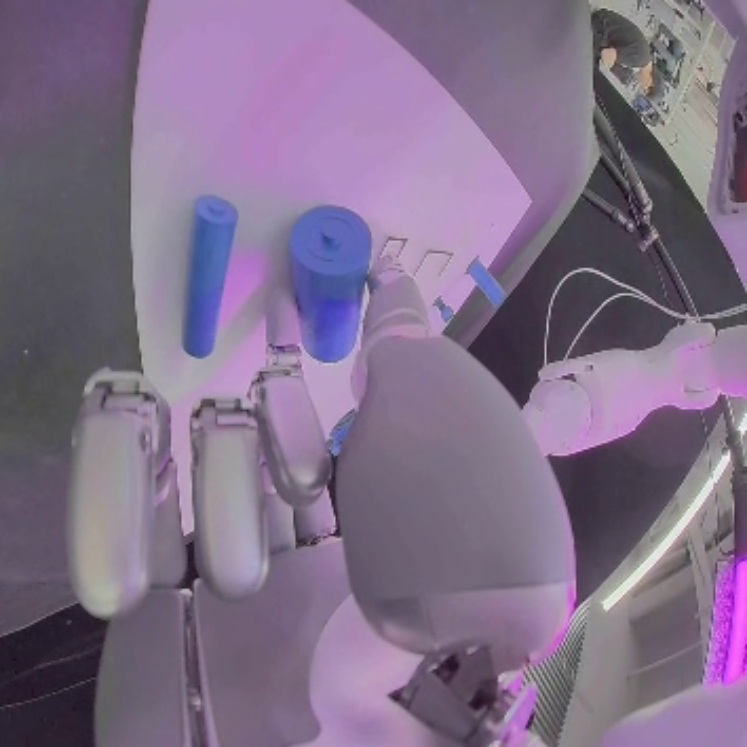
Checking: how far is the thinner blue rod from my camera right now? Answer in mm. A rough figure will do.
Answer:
about 85 millimeters
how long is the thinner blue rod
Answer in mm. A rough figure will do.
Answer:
about 50 millimeters
